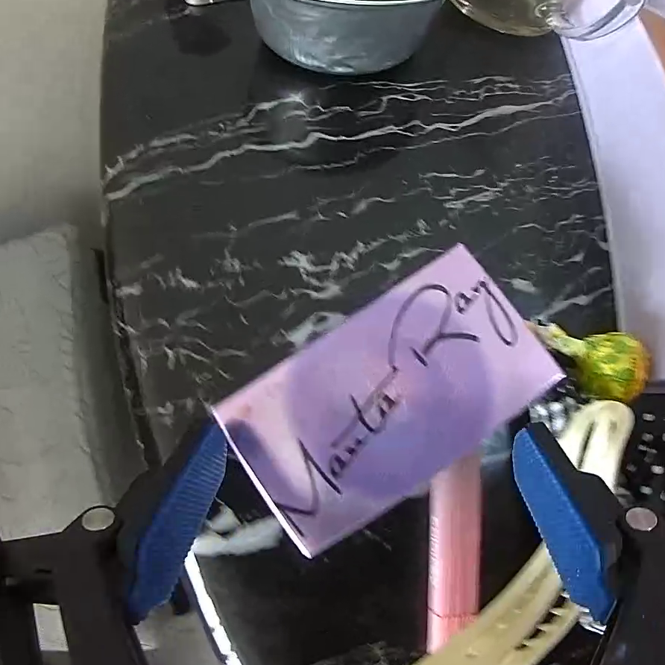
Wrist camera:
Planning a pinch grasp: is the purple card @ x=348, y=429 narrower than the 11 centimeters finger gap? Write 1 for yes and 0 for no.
1
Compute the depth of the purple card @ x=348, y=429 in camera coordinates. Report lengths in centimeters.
The camera is 11.9 centimeters from the purple card @ x=348, y=429.
